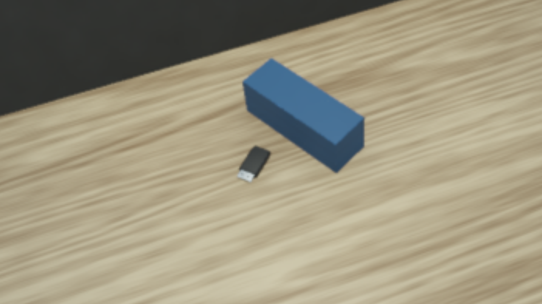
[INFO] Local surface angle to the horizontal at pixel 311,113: 0°
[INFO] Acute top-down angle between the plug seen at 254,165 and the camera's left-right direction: 63°
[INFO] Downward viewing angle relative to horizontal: 53°
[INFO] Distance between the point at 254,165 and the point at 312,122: 9.0 cm
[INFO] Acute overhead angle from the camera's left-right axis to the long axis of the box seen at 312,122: 44°
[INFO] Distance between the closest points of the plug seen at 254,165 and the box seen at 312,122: 3.0 cm
